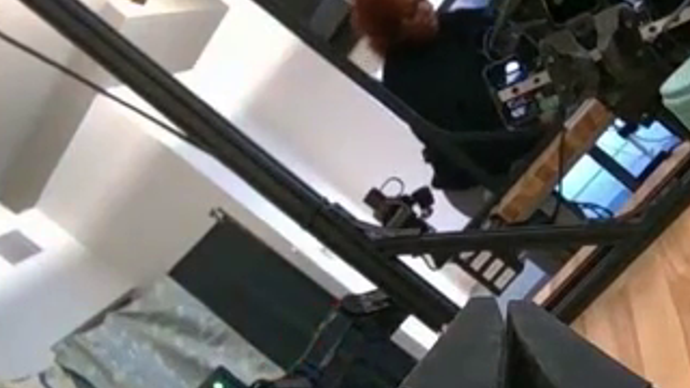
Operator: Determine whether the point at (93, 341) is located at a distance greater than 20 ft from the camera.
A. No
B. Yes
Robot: A. No
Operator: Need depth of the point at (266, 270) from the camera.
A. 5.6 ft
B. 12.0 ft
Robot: B. 12.0 ft
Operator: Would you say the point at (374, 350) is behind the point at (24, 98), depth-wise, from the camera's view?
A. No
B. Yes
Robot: A. No
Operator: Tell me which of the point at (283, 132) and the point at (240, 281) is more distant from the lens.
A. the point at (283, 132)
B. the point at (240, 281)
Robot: A. the point at (283, 132)
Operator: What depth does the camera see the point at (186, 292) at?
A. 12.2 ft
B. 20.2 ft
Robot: A. 12.2 ft
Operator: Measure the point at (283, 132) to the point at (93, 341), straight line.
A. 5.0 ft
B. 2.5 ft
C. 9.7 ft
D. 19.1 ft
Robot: A. 5.0 ft
